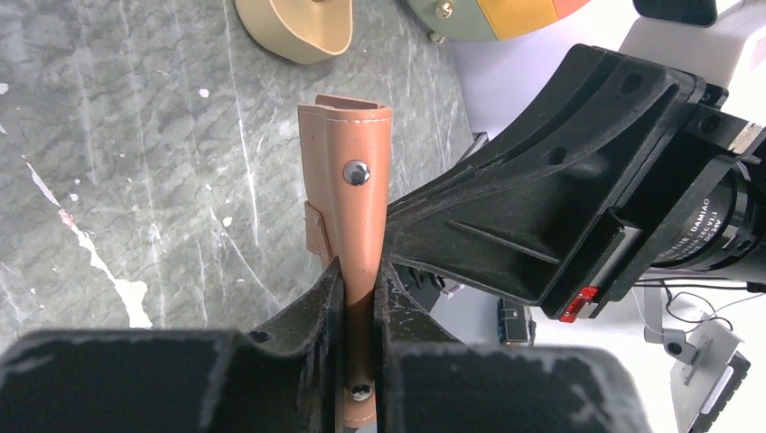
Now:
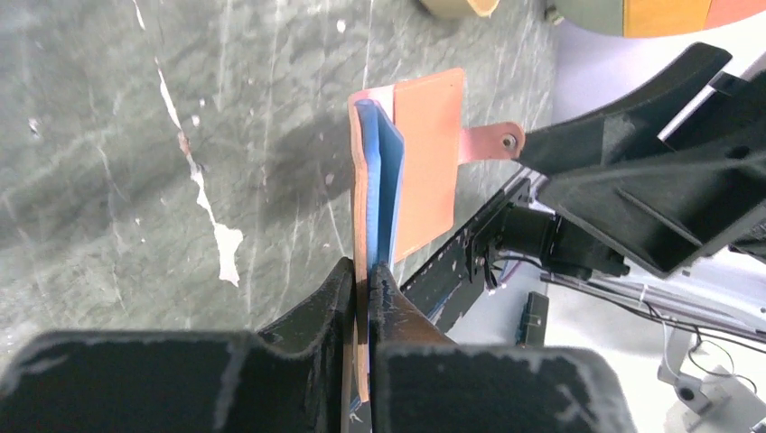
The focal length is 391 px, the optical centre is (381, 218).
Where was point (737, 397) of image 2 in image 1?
[718, 338]
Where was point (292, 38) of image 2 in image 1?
[156, 112]
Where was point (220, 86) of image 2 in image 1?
[92, 164]
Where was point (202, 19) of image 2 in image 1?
[62, 115]
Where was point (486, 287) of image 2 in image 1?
[442, 291]
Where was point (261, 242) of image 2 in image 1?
[168, 288]
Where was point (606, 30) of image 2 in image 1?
[481, 37]
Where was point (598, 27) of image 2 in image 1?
[474, 37]
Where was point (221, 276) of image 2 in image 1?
[132, 325]
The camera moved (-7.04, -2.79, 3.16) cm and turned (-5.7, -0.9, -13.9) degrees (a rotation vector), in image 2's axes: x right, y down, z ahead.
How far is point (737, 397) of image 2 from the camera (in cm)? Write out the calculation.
Same point in image 1: (718, 338)
Lens distortion: small
Corrected for the turn = (718, 338) rotated by (5.7, 0.9, 13.9) degrees = (683, 374)
Disparity in x = 683 − 737 = -54 px
Pixels from centre = 683 − 381 = 302 px
Depth = (focal length × move right − pixels from centre × move ahead) ÷ disparity = (391 × (-7.04) − 302 × 3.16) ÷ (-54) = (-2752.64 − 954.32) ÷ (-54) = -3706.96 ÷ (-54) = 68.6 cm
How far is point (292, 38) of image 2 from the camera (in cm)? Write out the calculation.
Same point in image 1: (156, 112)
Lens distortion: small
Corrected for the turn = (156, 112) rotated by (5.7, 0.9, 13.9) degrees = (193, 18)
Disparity in x = 193 − 292 = -99 px
Pixels from centre = 193 − 381 = -188 px
Depth = (focal length × move right − pixels from centre × move ahead) ÷ disparity = (391 × (-7.04) − (-188) × 3.16) ÷ (-99) = (-2752.64 − (-594.08)) ÷ (-99) = -2158.56 ÷ (-99) = 21.8 cm
